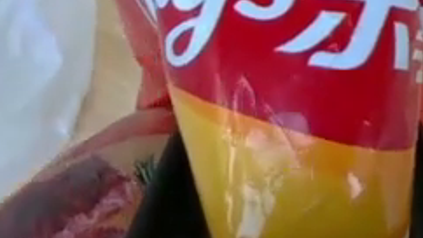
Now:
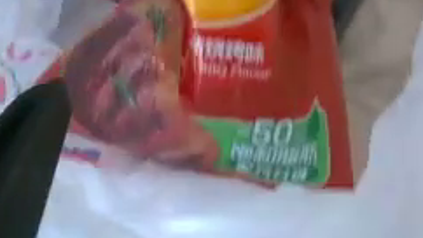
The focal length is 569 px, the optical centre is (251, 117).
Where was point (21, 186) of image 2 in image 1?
on the gripper
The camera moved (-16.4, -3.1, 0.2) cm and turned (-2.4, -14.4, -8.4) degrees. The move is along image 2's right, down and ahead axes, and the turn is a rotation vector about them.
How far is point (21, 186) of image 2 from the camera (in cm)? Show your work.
In image 1: it moves with the camera, so can't triangulate
Depth by eye ≈ 9.6 cm
